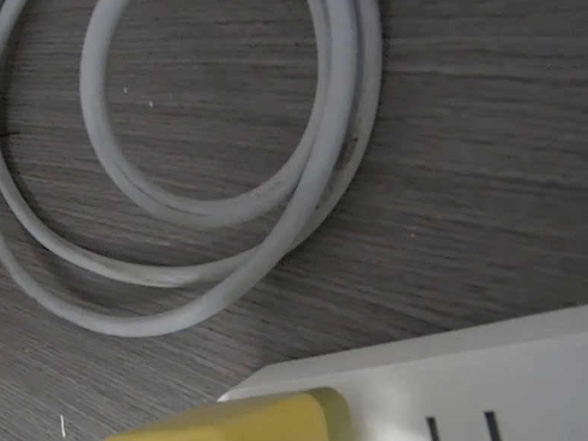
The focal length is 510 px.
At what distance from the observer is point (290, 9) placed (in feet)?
0.512

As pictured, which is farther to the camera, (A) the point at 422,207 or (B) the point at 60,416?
(B) the point at 60,416

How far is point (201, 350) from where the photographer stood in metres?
0.176

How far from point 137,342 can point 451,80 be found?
5.48 inches

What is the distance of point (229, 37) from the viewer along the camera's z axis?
166 millimetres

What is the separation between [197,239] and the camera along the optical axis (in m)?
0.174

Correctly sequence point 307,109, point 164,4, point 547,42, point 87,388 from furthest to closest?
point 87,388 → point 164,4 → point 307,109 → point 547,42

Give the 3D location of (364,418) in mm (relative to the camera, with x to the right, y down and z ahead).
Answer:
(16, 44, 117)

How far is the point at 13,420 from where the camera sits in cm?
23.5

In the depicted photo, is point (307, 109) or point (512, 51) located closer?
point (512, 51)

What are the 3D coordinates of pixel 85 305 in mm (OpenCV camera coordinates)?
(-87, 33, 202)

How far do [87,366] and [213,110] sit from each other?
0.117 meters

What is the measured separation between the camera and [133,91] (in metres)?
0.187

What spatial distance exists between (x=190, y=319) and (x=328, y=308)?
4.4cm

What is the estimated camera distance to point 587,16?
0.405 ft

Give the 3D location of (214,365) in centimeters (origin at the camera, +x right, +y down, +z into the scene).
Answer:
(-2.8, 4.8, 17.3)

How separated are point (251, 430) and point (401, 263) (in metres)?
0.067

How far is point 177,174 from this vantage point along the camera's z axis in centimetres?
17.7

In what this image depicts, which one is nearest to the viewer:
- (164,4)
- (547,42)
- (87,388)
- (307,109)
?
(547,42)

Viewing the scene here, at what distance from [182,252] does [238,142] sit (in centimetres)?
4.2

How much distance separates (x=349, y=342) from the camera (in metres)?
0.149

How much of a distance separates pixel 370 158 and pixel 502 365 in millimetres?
64

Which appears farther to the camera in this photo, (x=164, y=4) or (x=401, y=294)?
(x=164, y=4)
